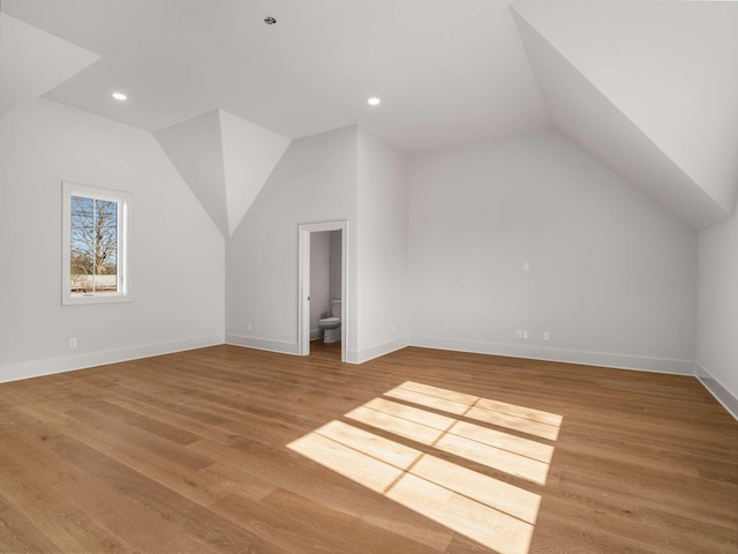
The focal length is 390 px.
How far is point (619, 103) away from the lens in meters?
3.06

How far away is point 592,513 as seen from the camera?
1948 mm

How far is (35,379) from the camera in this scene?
4438 mm

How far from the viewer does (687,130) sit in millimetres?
2971

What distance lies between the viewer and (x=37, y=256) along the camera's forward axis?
459 cm

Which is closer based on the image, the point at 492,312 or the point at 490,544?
the point at 490,544

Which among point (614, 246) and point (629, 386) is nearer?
point (629, 386)

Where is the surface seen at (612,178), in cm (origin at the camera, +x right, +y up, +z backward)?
(316, 128, -501)

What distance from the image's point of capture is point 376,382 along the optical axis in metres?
4.35

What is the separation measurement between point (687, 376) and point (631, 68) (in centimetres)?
365

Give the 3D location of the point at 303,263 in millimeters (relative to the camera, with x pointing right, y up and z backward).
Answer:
(-975, 199, -5793)

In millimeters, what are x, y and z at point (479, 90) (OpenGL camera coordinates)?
(1212, 2049, -4258)

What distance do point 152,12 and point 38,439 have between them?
3.30 m

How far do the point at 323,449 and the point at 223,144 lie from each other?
421 cm

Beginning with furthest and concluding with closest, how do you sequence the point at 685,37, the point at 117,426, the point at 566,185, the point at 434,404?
1. the point at 566,185
2. the point at 434,404
3. the point at 117,426
4. the point at 685,37

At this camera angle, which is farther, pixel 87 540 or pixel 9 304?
pixel 9 304

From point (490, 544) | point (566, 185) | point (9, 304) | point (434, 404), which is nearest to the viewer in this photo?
point (490, 544)

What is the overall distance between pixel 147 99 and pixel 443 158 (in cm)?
420

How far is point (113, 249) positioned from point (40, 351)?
5.01ft

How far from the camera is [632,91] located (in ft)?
9.70

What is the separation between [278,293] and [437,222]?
9.23 ft

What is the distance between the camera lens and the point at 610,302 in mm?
5039

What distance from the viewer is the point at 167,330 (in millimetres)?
5953
